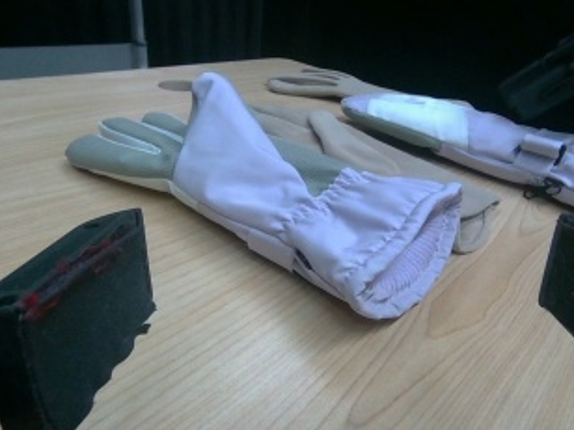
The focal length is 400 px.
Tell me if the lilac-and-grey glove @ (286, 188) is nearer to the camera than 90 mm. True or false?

false

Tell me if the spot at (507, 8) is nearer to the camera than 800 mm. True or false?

true

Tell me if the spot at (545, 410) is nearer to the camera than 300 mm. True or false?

true

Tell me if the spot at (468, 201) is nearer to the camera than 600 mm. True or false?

true

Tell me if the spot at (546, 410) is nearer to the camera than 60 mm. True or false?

false

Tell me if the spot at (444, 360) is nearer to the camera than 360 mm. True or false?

true

